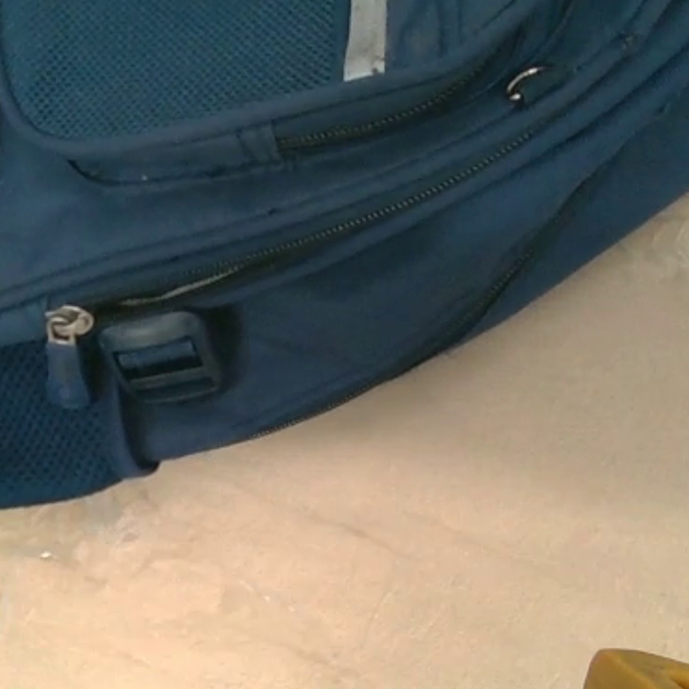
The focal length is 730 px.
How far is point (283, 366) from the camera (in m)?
0.23
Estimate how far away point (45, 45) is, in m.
0.19
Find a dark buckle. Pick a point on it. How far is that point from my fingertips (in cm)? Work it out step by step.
Where the fingertips would meet: pixel (262, 684), depth: about 9.4 cm
Dark buckle: pixel (164, 361), depth: about 22.1 cm
Ahead = object depth - fingertip depth = 22.1 - 9.4 = 12.7 cm
Right of the fingertips: about -2.9 cm
Down from the fingertips: about -5.2 cm
Straight-line distance = sqrt(ahead^2 + right^2 + down^2) = sqrt(12.7^2 + (-2.9)^2 + (-5.2)^2) = 14.0 cm
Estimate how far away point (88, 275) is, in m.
0.20
